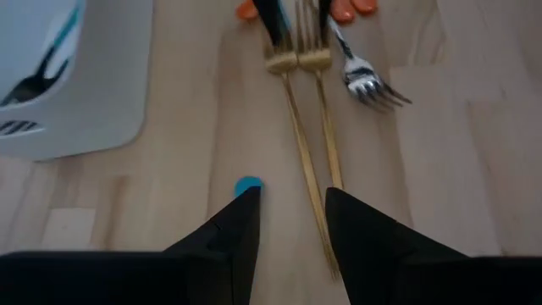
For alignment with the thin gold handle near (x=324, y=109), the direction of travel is right.
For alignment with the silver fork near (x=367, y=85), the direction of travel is right.
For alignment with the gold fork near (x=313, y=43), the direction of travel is right.
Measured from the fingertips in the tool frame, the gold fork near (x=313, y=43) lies 2.3 centimeters to the right, 6.5 centimeters up and 15.1 centimeters forward.
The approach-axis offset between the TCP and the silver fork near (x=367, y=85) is 11.9 centimeters.
